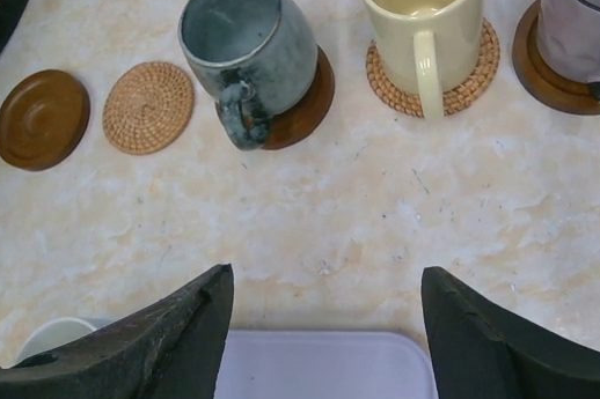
**What forward advance puts the fingertips level with the dark brown coaster at column 44, row 113?
1: 30 cm
2: 56 cm
3: 16 cm**
1

**Must the jaws be moved left so they line up with the dark brown coaster at column 44, row 113?
1: Yes
2: No**
1

**Would moving the gripper 20 cm in its pointing direction leave it still before the light tan coaster at column 147, row 110?
1: Yes
2: No**
1

**How far laterally do the gripper fingers have to travel to be aligned with the light tan coaster at column 147, row 110?
1: right 18 cm
2: left 18 cm**
2

